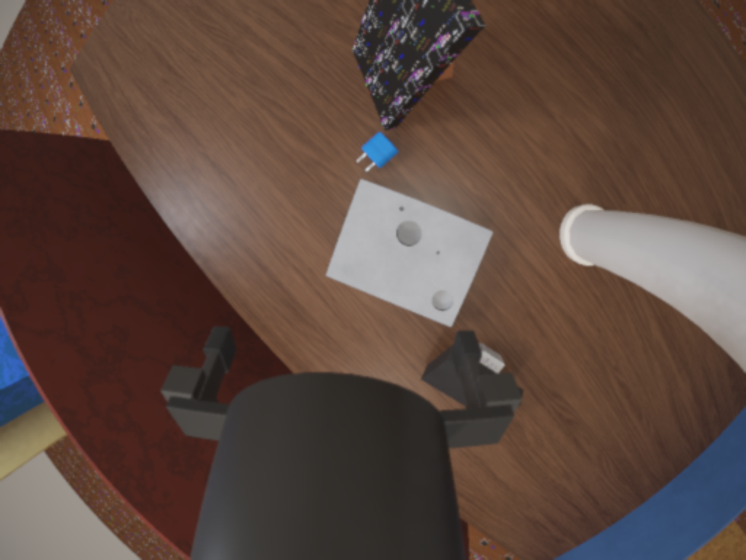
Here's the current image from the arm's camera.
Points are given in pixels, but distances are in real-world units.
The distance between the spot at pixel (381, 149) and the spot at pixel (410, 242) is 138 millimeters.
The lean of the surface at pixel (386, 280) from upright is 90 deg.
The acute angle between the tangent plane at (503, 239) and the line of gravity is 90 deg.
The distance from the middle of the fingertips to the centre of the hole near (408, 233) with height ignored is 35 millimeters.
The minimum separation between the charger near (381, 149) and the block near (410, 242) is 13 millimeters.
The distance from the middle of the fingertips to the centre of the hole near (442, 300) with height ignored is 87 millimeters.
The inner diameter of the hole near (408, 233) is 35 millimeters.
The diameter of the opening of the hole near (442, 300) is 30 millimeters.
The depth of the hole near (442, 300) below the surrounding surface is 8 millimeters.
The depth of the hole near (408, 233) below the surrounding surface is 19 millimeters.
